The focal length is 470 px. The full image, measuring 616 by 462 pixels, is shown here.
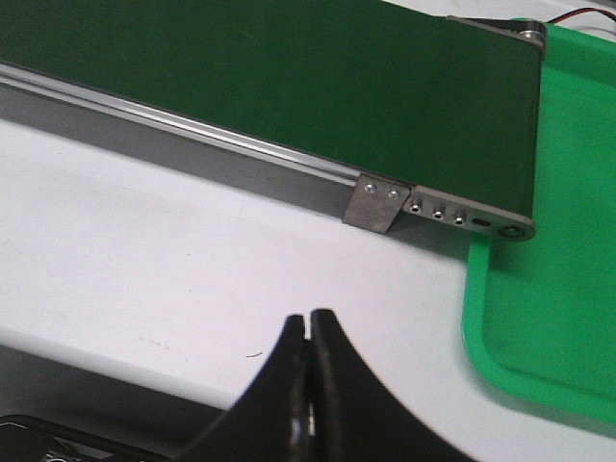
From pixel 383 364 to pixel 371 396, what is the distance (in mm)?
252

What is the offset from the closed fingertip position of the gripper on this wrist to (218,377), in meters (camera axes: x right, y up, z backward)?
(-0.057, -0.068, -0.183)

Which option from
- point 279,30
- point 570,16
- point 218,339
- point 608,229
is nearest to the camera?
point 218,339

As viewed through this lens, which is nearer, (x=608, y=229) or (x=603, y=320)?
(x=603, y=320)

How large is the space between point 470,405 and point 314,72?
24.4 cm

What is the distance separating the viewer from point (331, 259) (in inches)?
13.50

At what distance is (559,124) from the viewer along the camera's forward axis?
41.9 cm

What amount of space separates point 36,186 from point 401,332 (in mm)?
277

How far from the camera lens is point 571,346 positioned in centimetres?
33.3

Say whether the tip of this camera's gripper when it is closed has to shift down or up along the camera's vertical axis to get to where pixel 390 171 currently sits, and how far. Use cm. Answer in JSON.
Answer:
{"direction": "up", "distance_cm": 6.2}

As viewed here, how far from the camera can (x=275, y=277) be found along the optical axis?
332 millimetres

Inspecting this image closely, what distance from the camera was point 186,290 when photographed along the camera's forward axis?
0.321 meters

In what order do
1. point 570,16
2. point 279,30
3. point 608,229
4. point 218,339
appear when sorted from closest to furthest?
point 218,339 → point 279,30 → point 608,229 → point 570,16

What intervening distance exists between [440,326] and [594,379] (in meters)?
0.108

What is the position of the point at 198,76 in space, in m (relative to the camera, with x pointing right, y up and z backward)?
(-0.069, 0.094, -0.311)

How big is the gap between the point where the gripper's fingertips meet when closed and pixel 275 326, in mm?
206

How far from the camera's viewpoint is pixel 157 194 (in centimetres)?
34.8

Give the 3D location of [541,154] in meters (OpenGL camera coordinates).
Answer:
(0.199, 0.055, -0.403)

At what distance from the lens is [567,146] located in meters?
0.410

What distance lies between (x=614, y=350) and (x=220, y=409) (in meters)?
0.273

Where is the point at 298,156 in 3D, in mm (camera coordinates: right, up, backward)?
(-4, 40, -299)

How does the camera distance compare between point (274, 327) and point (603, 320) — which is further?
point (603, 320)

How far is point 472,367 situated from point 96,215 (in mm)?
279

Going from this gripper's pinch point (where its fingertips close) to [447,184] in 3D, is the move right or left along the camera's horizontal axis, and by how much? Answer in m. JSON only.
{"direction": "right", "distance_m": 0.086}

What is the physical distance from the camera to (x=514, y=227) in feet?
0.975

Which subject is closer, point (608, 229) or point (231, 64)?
point (231, 64)

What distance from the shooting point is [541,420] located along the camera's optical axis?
1.022 feet
